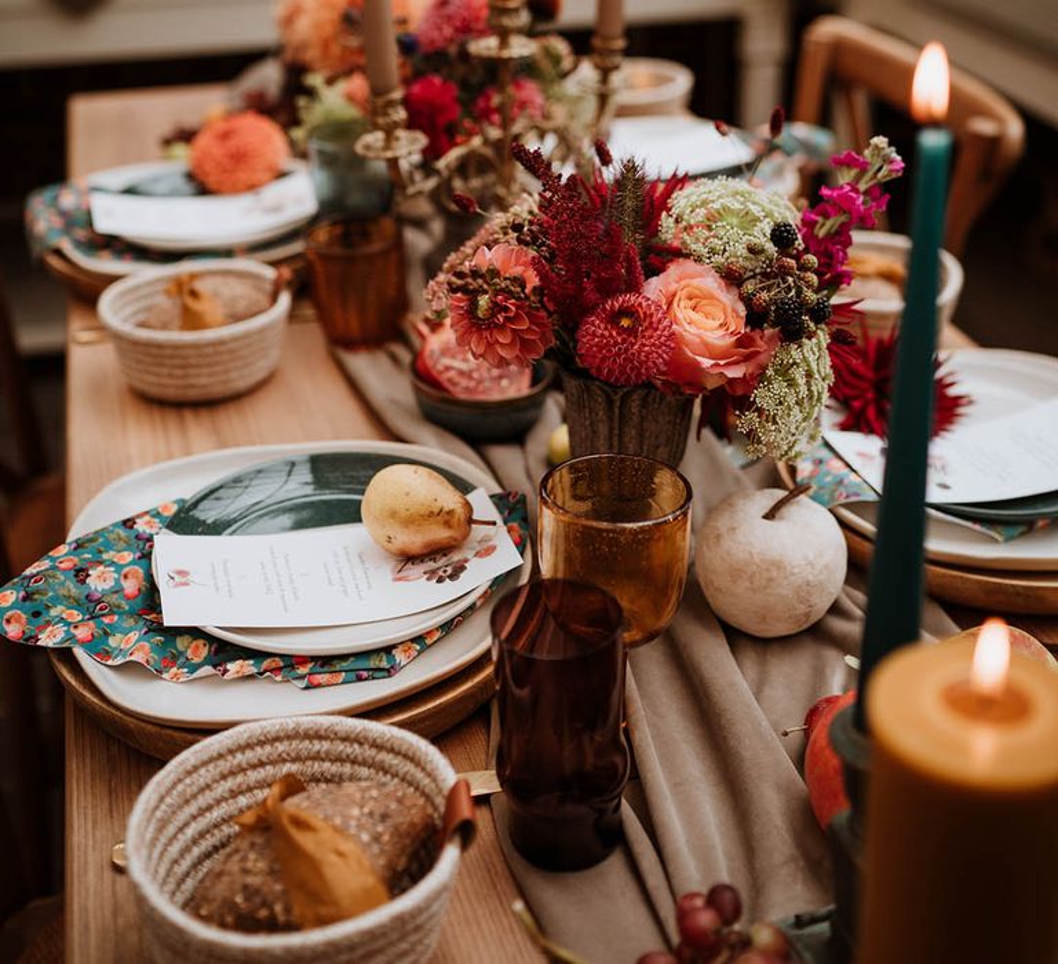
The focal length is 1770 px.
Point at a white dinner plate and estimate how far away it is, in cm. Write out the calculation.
Location: (251, 689)
Edge pixels: (73, 536), (486, 627)
Size in the image = sqrt((486 - 73)^2 + (627 - 536)^2) = 423 px
Physical size ≈ 22.8 cm
Distance from the camera = focal length * physical size / size in the image = 1770 * 22.8 / 423 = 95.4 cm
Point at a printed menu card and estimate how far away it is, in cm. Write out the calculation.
Location: (320, 574)
Edge pixels: (160, 585), (521, 561)
Size in the image = sqrt((521 - 160)^2 + (585 - 561)^2) = 362 px
Physical size ≈ 20.9 cm
Distance from the camera = focal length * physical size / size in the image = 1770 * 20.9 / 362 = 102.2 cm
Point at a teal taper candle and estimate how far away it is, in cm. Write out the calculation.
Location: (911, 391)
Edge pixels: (861, 727), (938, 44)
Size in the image = sqrt((938 - 861)^2 + (727 - 44)^2) = 687 px
Physical size ≈ 27.6 cm
Distance from the camera = focal length * physical size / size in the image = 1770 * 27.6 / 687 = 71.1 cm
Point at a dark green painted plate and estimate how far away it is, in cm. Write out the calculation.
Location: (289, 496)
Edge pixels: (171, 518), (460, 477)
Size in the image = sqrt((460 - 171)^2 + (518 - 477)^2) = 292 px
Physical size ≈ 18.3 cm
Distance from the camera = focal length * physical size / size in the image = 1770 * 18.3 / 292 = 110.9 cm
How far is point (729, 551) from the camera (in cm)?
99.9
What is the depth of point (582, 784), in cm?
86.0
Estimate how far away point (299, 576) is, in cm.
102.7
